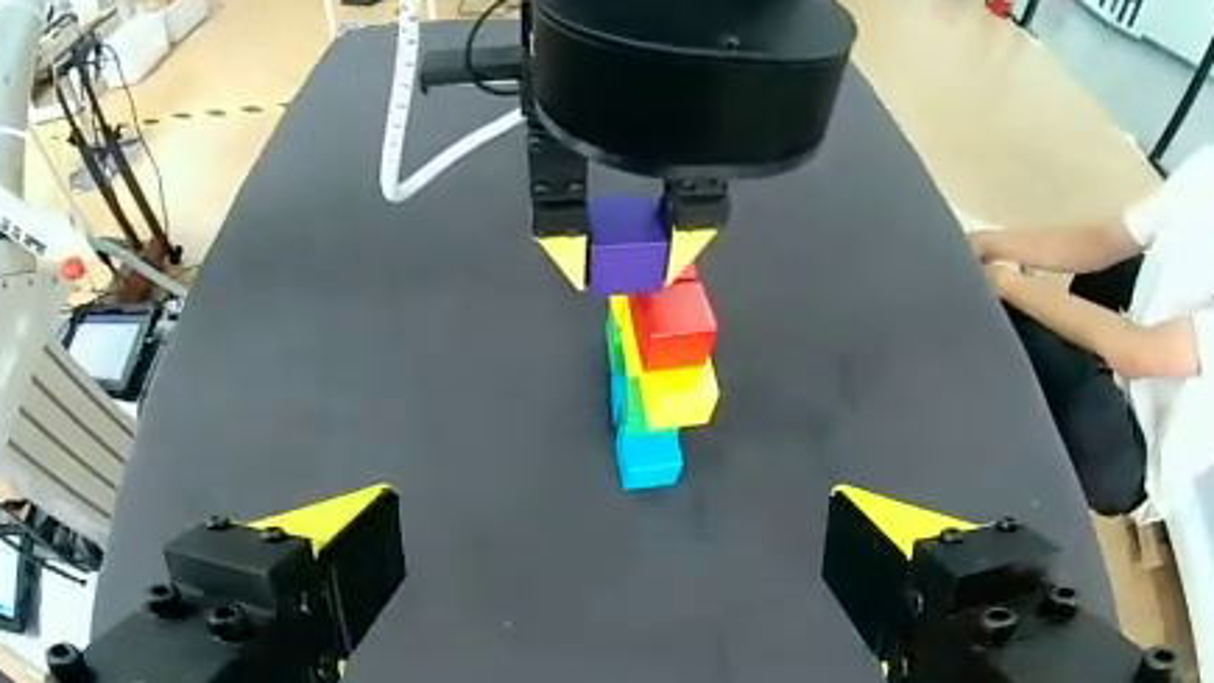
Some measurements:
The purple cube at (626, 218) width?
3.0 cm
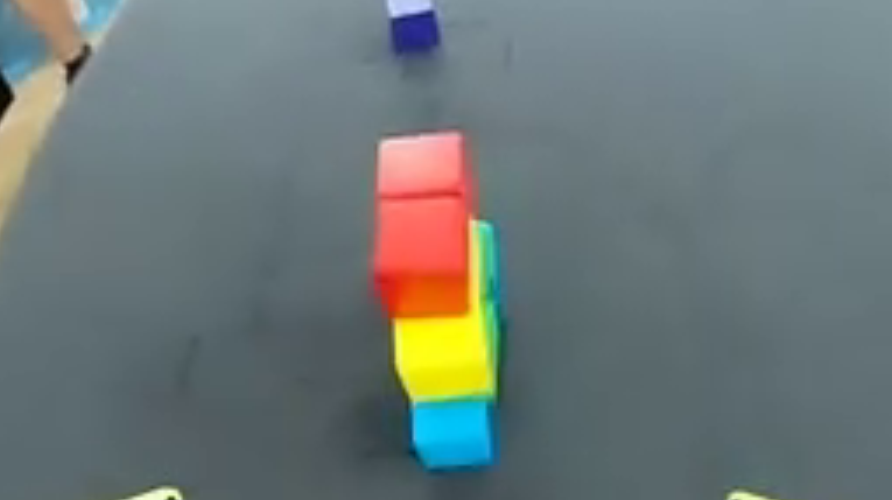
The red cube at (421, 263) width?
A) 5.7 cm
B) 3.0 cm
B
